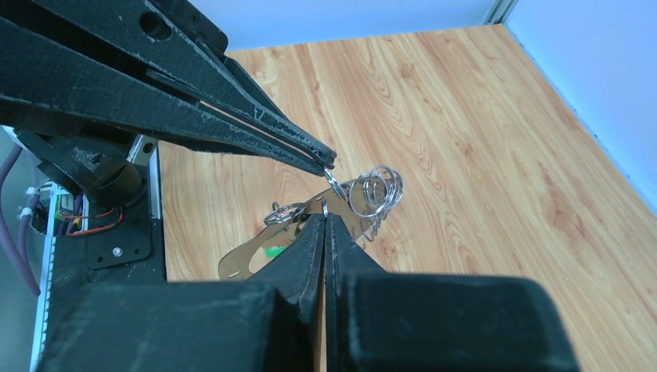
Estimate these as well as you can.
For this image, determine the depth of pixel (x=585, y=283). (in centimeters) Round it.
44 centimeters

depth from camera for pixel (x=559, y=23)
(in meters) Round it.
0.63 meters

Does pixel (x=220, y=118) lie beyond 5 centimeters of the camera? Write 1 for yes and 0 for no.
1

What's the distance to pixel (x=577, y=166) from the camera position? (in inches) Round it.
21 inches

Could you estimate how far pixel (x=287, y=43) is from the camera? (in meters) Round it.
0.66 meters

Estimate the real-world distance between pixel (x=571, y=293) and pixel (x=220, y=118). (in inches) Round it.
20 inches

